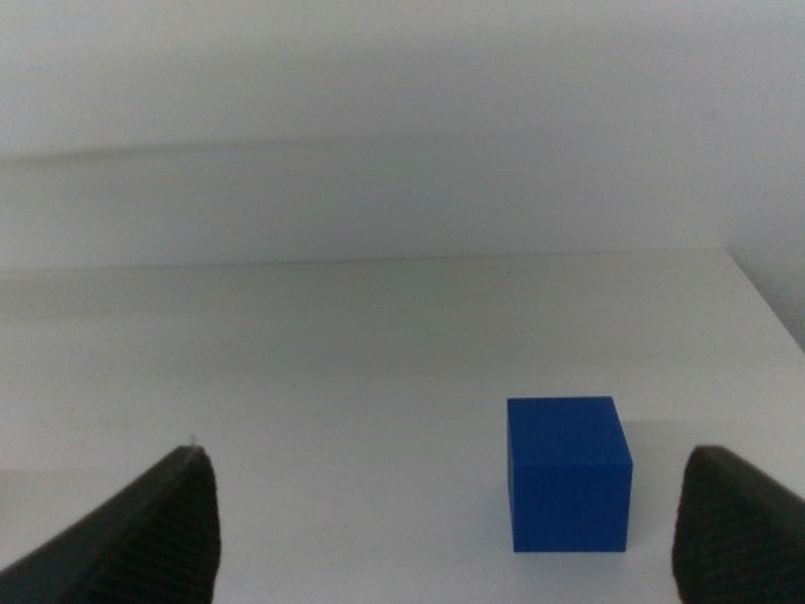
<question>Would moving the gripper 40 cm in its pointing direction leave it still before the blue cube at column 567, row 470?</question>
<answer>No</answer>
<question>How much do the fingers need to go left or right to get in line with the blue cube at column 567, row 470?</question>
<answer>About 6.0 cm to the right, I think.</answer>
